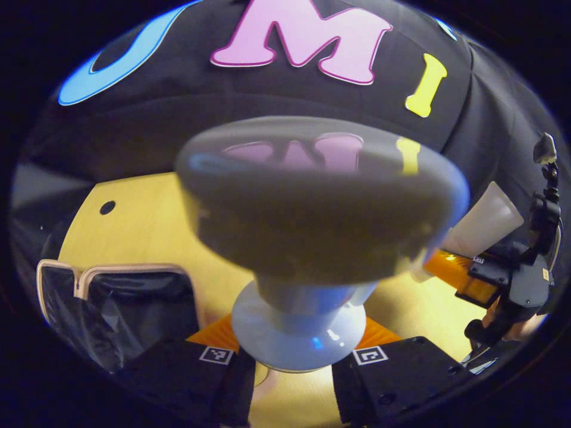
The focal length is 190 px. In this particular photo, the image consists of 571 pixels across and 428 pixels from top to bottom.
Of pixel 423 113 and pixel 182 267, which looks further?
pixel 423 113

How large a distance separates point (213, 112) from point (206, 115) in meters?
0.016

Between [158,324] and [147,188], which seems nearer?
[158,324]

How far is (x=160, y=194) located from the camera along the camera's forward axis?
0.388m

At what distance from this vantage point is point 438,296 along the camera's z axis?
0.266m

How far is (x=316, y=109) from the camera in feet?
1.107

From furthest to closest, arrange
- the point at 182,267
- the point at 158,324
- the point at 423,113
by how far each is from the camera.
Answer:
the point at 423,113, the point at 182,267, the point at 158,324

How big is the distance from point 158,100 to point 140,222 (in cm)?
28.4

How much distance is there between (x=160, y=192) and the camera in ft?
1.295

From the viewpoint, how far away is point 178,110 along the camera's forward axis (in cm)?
26.4

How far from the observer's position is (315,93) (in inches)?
11.84

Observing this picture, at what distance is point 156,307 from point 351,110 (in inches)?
21.66

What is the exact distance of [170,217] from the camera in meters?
0.350

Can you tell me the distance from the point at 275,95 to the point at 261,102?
3.1 centimetres

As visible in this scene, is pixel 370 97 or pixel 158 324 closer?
pixel 158 324

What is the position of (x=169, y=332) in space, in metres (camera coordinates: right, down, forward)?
(-0.156, 0.176, 0.169)

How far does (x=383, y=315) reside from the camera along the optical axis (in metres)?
0.242

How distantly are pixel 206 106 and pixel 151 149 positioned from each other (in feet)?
0.528

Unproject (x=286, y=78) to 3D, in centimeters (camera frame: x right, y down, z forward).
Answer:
(-0.1, -28.0, 26.4)

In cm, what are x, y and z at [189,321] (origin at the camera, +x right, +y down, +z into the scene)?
(-12.9, 16.0, 18.9)

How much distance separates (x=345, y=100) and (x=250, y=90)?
197 mm

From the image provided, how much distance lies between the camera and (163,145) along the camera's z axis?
318 millimetres

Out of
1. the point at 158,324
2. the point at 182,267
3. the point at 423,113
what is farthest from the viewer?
the point at 423,113
